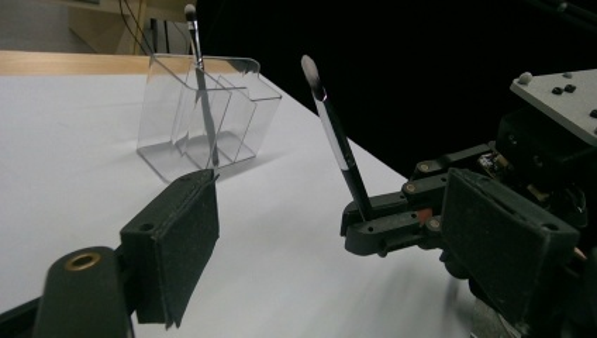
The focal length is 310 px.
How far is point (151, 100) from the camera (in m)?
0.27
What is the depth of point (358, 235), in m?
0.17
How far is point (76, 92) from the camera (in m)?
0.34
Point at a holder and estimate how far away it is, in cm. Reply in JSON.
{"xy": [210, 109], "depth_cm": 26.0}
